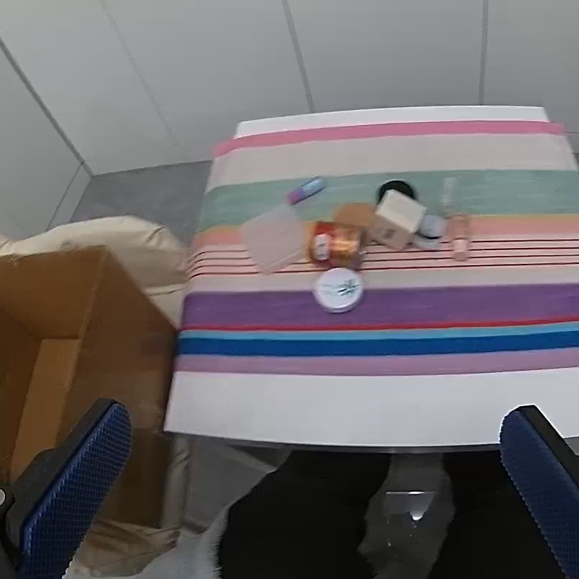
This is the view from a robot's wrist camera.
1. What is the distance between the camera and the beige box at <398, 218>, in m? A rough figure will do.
Roughly 0.52 m
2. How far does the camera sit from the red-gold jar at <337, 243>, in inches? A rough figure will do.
Roughly 21 in
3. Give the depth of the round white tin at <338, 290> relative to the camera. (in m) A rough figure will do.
Roughly 0.54 m
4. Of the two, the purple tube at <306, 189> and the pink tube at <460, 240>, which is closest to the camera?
The pink tube
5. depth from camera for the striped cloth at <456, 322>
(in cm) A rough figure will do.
Roughly 50 cm
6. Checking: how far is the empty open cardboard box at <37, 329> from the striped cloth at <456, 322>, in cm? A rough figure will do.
Roughly 62 cm
